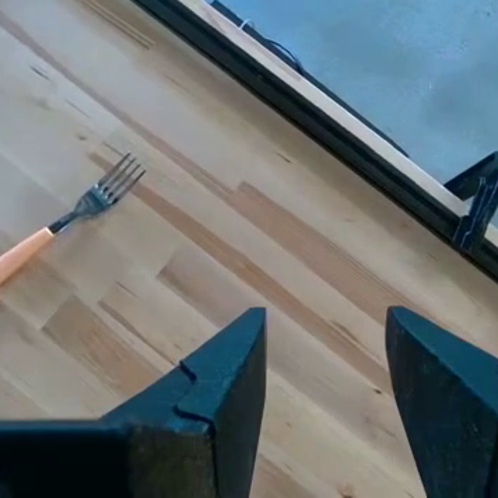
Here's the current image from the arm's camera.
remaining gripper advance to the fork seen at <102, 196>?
28.5 cm.
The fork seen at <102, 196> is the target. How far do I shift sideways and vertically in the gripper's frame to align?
Left 17.3 cm; down 4.1 cm.
